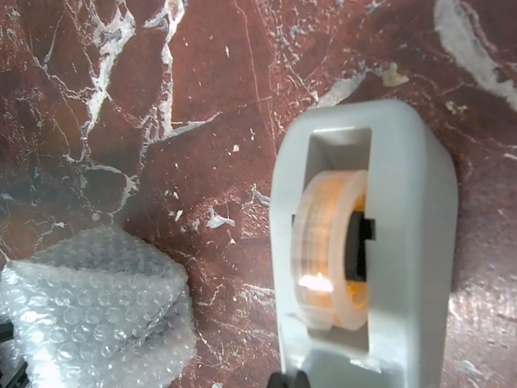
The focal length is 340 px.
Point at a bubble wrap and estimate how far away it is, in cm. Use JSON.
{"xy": [95, 302], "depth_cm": 20.3}
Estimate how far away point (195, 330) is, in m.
0.278
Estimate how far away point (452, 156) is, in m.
0.144
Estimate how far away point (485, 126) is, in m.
0.136
